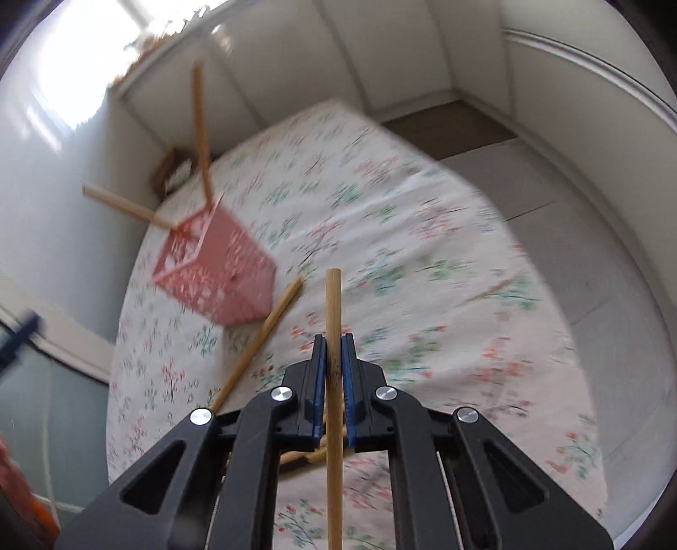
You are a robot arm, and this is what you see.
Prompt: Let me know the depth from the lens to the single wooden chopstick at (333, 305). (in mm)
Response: I'd estimate 121 millimetres.

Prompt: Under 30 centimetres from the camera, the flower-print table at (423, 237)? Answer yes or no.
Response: yes

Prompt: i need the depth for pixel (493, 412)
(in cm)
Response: Looks like 12.8 centimetres.

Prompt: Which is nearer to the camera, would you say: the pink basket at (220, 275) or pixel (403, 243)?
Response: The pink basket at (220, 275), it seems.

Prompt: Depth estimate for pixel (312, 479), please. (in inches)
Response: That's 5.9 inches.

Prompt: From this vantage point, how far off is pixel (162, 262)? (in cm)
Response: About 20.6 centimetres.

